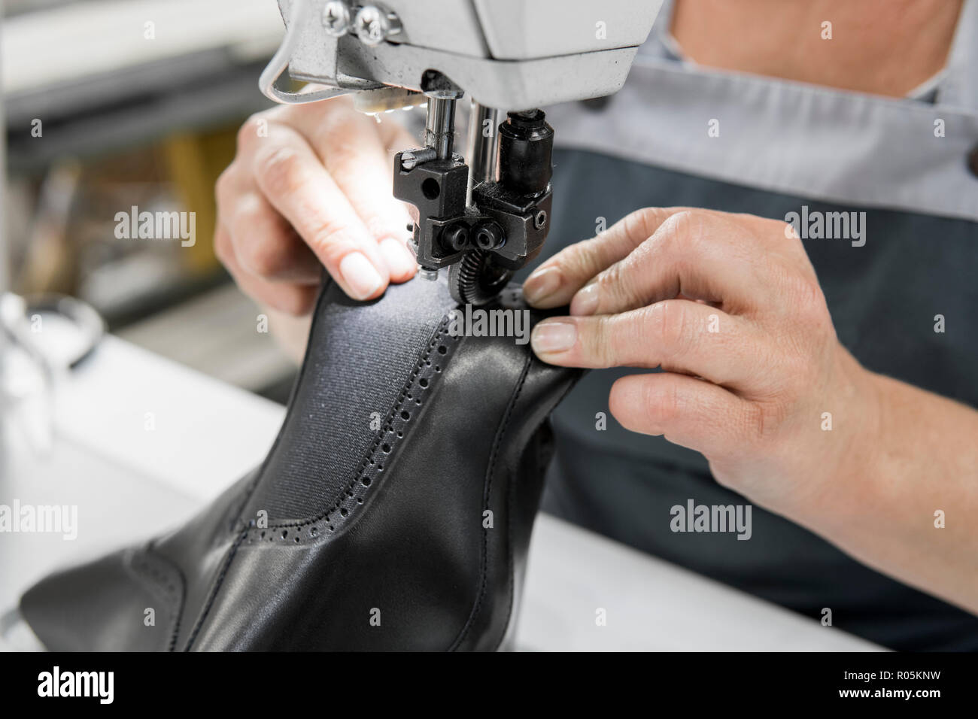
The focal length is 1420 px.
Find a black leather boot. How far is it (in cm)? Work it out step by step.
Pixel: (349, 503)
Edge pixels: (48, 647), (568, 370)
Span in pixels = sqrt((568 - 48)^2 + (647 - 370)^2) = 589 px
Actual span: about 19.7 cm
Depth = focal length * actual span / span in pixels = 1420 * 19.7 / 589 = 47.5 cm
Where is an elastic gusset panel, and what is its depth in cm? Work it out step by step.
Pixel: (344, 395)
Edge pixels: (270, 523), (414, 280)
Span in pixels = sqrt((414 - 270)^2 + (523 - 280)^2) = 282 px
Actual span: about 9.6 cm
Depth = focal length * actual span / span in pixels = 1420 * 9.6 / 282 = 48.3 cm
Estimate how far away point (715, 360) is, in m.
0.461
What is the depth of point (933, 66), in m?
0.615
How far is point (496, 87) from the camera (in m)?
0.399
